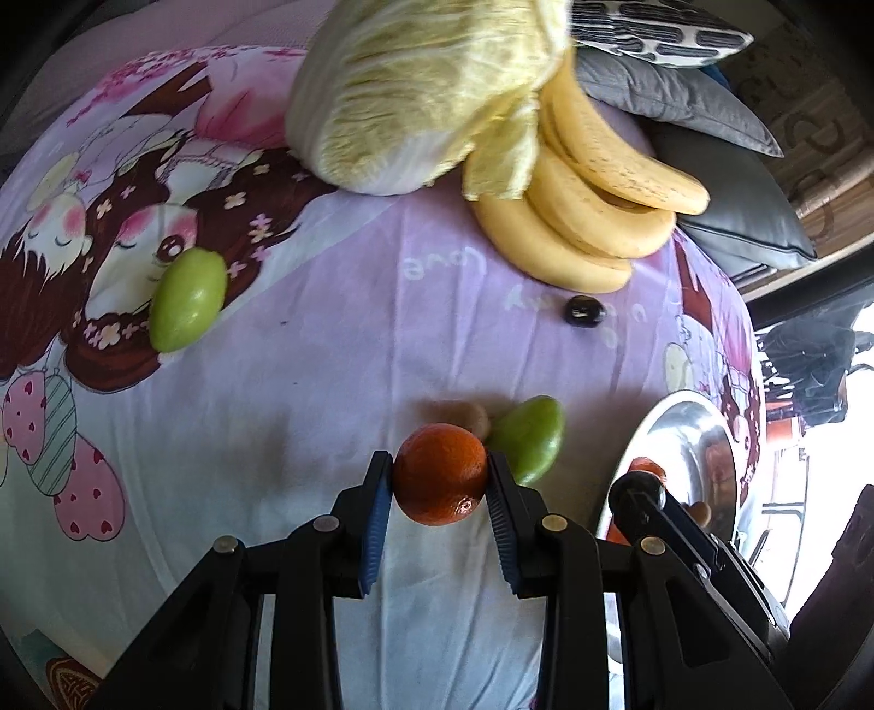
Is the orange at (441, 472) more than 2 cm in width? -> yes
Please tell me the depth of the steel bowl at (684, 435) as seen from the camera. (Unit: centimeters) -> Estimated at 23.1 cm.
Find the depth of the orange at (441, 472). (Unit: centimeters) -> The depth is 10.2 cm.
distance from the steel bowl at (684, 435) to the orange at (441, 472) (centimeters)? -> Roughly 25.2 cm in a straight line.
